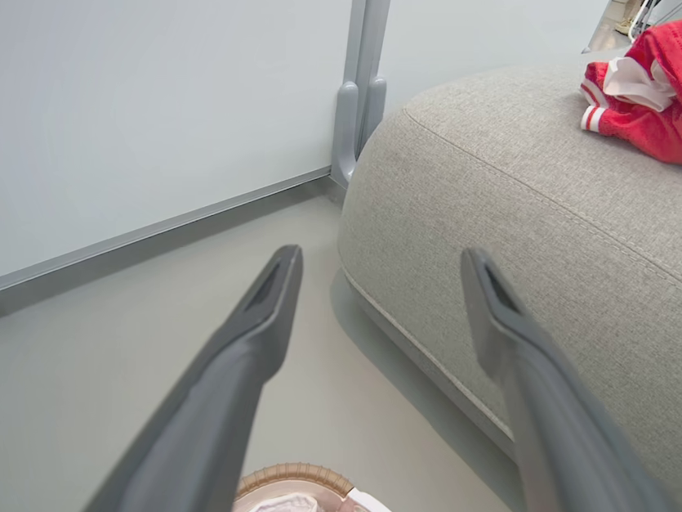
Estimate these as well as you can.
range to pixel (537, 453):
0.06 m
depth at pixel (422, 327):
0.42 m
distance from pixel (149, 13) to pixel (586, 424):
0.51 m
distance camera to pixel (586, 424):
0.06 m
